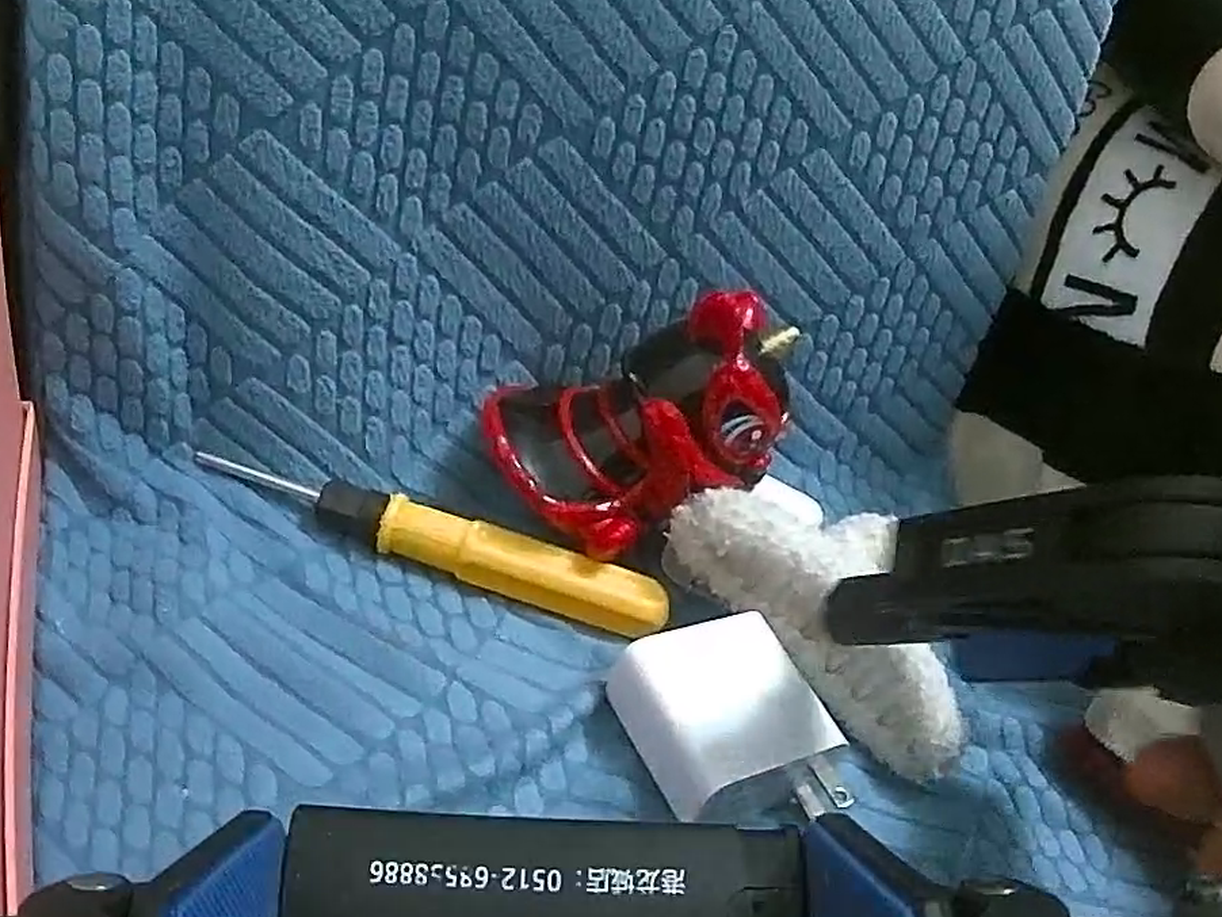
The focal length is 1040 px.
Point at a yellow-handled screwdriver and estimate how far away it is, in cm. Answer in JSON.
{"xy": [499, 560], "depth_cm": 32.2}
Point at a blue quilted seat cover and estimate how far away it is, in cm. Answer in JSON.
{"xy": [431, 64], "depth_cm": 26.7}
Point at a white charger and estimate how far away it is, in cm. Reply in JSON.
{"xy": [718, 706], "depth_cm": 28.8}
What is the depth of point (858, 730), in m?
0.311
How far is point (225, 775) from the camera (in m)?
0.269
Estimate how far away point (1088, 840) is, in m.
0.314
